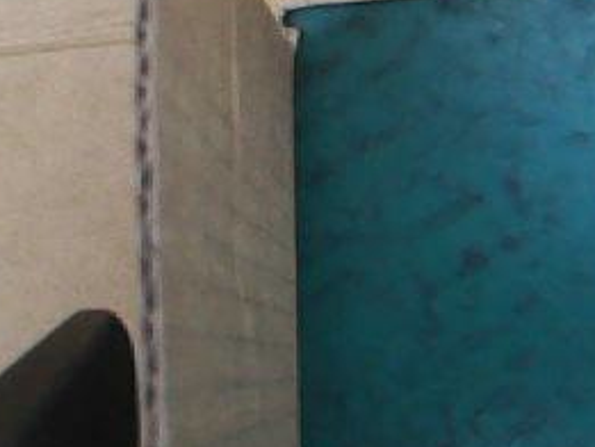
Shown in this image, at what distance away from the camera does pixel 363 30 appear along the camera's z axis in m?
0.171

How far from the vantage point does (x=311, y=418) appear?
177 millimetres

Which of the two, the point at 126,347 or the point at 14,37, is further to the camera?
the point at 14,37

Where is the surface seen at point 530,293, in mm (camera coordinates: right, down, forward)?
(34, 10, 167)

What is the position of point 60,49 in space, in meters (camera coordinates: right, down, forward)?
(-0.038, -0.028, 0.183)

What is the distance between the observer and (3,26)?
18.6 cm

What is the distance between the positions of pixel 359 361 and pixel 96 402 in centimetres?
7.0

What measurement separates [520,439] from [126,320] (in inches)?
2.48

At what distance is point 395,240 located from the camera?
0.172 metres

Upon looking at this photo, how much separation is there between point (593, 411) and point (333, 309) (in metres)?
0.041

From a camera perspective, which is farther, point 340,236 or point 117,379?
point 340,236

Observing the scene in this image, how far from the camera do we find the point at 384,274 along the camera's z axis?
173mm

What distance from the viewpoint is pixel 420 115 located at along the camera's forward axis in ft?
0.555

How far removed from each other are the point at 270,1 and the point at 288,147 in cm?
2.4

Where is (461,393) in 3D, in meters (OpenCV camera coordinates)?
(0.025, 0.025, 0.171)

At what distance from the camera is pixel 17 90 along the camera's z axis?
0.609 feet

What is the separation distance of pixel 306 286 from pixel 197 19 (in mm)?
76

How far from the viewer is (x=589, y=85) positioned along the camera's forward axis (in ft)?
0.531

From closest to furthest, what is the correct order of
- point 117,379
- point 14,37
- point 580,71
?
point 117,379
point 580,71
point 14,37

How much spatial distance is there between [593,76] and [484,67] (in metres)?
0.016

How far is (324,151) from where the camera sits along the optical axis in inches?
6.83

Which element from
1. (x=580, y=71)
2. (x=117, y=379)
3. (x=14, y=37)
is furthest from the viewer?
(x=14, y=37)

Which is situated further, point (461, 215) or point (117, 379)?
point (461, 215)
